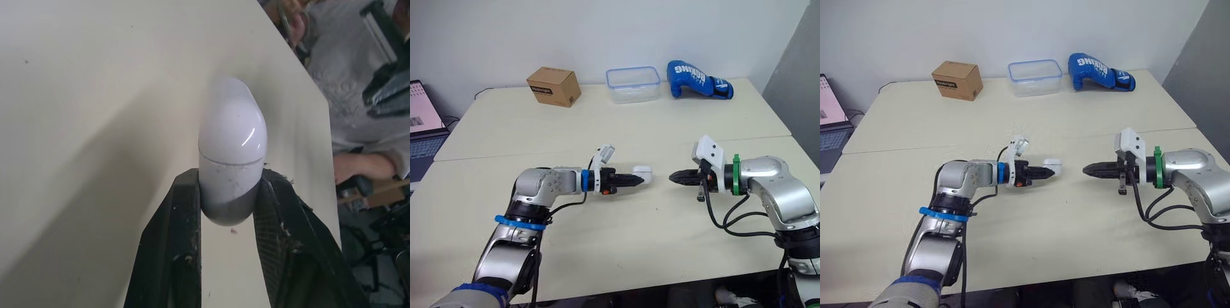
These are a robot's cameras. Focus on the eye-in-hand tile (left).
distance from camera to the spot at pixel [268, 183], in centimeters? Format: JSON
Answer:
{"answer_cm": 7.4}
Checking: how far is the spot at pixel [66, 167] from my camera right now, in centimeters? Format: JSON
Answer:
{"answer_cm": 11.8}
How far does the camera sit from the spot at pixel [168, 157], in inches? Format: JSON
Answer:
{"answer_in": 6.5}
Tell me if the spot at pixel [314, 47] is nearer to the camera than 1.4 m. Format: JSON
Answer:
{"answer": true}
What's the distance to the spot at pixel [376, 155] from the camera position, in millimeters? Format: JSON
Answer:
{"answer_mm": 852}
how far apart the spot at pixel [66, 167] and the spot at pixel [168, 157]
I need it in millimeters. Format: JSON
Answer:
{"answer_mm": 63}
